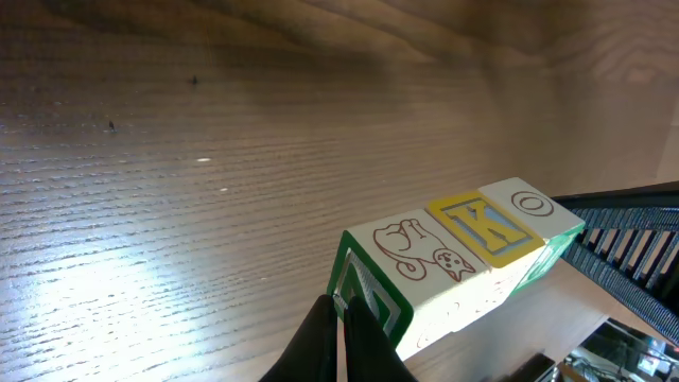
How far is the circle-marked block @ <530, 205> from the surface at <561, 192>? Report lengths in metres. Roughly 0.350 m.
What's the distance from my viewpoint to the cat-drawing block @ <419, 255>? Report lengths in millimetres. Close to 94 mm.
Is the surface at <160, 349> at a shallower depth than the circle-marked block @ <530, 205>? No
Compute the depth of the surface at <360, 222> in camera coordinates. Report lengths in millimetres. Close to 230 mm.
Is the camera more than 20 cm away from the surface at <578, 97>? Yes
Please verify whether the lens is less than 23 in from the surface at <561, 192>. Yes
